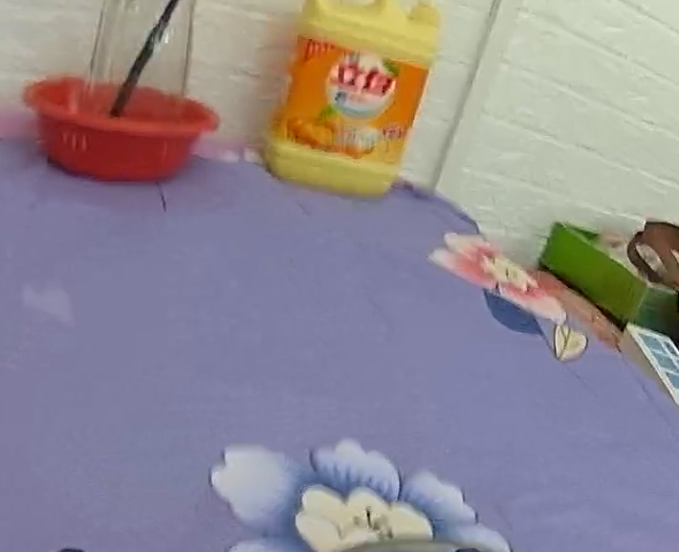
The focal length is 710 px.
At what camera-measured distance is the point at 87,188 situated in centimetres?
58.3

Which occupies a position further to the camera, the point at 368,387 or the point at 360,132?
the point at 360,132

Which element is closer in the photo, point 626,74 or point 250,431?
point 250,431

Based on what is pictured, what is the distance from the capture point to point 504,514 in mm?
346

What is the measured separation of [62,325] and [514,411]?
0.283 meters

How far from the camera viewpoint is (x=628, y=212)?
1.092 meters

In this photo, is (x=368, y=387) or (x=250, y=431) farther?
(x=368, y=387)

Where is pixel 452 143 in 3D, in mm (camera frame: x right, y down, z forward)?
(147, -174, 917)

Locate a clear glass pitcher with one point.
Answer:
(150,14)

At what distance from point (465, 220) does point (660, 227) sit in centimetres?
34.4

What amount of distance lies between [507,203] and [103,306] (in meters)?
0.708

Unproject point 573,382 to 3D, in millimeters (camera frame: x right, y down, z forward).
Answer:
(176, 76, 513)

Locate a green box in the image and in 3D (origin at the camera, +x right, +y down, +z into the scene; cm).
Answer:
(600,268), at (36.4, -1.9, 95.7)

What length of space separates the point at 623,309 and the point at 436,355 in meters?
0.526

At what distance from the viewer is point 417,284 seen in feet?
1.915

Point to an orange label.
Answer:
[351, 90]

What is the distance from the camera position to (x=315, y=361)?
430 millimetres

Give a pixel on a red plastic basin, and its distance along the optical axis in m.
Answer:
[119, 127], 0.564 m

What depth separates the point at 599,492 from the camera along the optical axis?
392mm

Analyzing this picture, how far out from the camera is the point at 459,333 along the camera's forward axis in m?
0.529

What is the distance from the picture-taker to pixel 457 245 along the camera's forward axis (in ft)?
2.382
